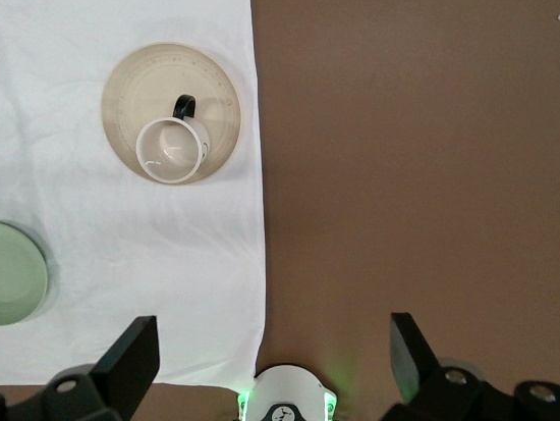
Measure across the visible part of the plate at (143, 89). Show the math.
Physical span ~ 21.9 cm
Edge pixels: (102, 113), (240, 113)
Span in the image = 240 - 102 = 138 px
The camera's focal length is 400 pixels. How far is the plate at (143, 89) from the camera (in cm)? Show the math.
Depth = focal length * physical span / span in the image = 400 * 21.9 / 138 = 63.5 cm
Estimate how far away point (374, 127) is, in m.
0.641
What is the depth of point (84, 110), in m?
0.638
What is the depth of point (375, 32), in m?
0.611
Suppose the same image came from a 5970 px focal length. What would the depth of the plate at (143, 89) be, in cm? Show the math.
Depth = focal length * physical span / span in the image = 5970 * 21.9 / 138 = 947.4 cm
